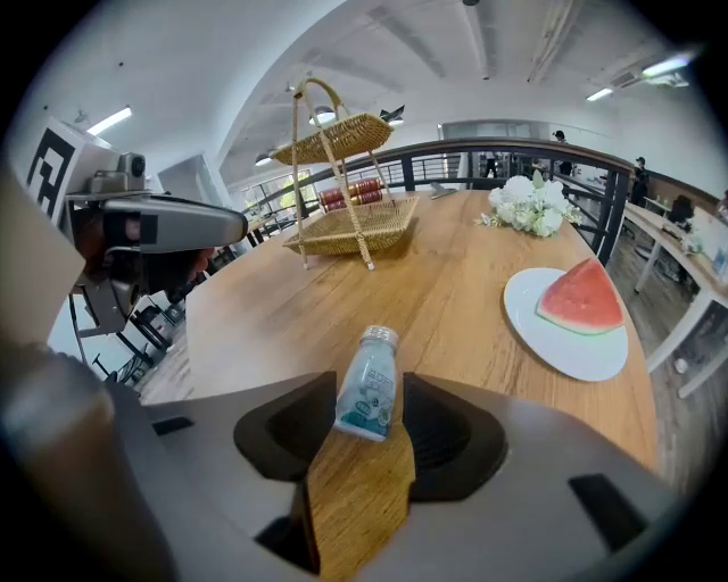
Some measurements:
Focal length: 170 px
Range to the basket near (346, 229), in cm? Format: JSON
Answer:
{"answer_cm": 41.7}
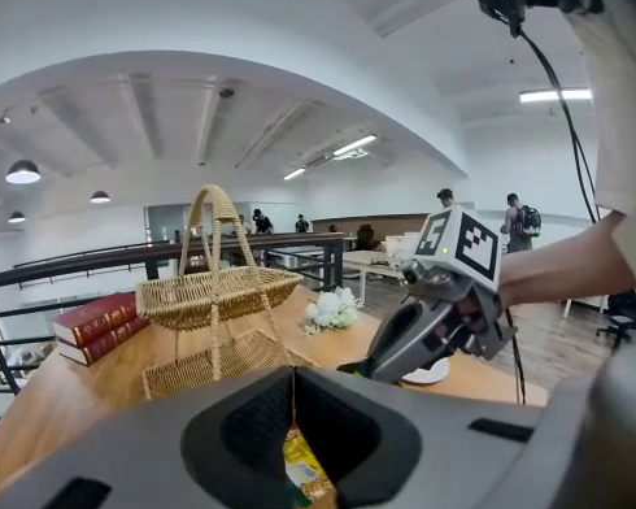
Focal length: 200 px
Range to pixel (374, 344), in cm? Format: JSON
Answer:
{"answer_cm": 21.0}
